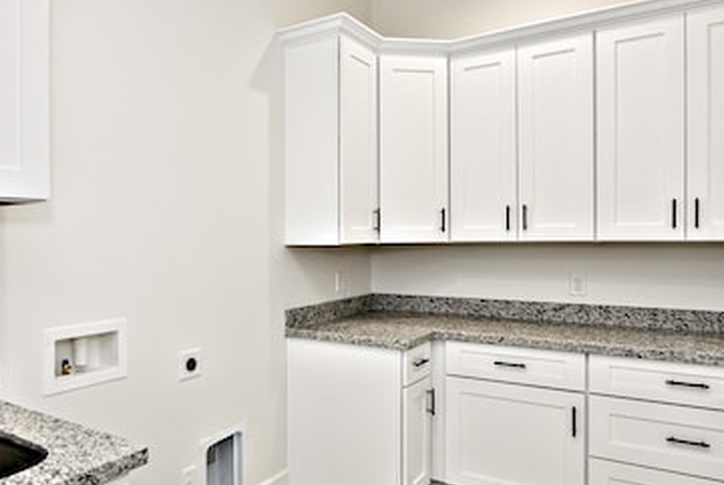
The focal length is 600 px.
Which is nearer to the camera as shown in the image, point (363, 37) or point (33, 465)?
point (33, 465)

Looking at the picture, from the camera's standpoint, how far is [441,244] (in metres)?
3.81

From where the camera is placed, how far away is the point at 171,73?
240cm

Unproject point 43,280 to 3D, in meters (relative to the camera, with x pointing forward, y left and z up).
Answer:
(1.83, 1.05, -0.12)

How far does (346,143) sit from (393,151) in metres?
0.38

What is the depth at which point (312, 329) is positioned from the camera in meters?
3.18

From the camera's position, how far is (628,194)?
312cm

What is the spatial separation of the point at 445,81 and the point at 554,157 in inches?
28.3

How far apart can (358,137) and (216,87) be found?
32.4 inches

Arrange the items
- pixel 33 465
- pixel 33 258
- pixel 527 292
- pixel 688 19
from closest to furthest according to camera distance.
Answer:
pixel 33 465
pixel 33 258
pixel 688 19
pixel 527 292

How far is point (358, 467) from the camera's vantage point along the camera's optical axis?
2.93 m

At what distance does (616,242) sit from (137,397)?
2.45m

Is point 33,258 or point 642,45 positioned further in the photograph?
point 642,45

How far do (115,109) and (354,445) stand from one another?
191cm

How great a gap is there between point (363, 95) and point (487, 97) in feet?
2.25

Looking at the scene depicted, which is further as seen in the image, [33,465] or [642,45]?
[642,45]

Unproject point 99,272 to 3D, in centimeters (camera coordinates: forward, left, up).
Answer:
(204, 95, -11)

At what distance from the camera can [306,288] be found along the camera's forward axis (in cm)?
333

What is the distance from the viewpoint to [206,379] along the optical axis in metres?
2.55

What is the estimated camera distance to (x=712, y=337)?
3.19 m

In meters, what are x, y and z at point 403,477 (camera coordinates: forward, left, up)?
(2.85, -0.18, -1.11)

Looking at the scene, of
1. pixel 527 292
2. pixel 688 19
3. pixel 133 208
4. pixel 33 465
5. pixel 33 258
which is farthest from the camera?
pixel 527 292

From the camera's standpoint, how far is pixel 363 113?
3208 millimetres
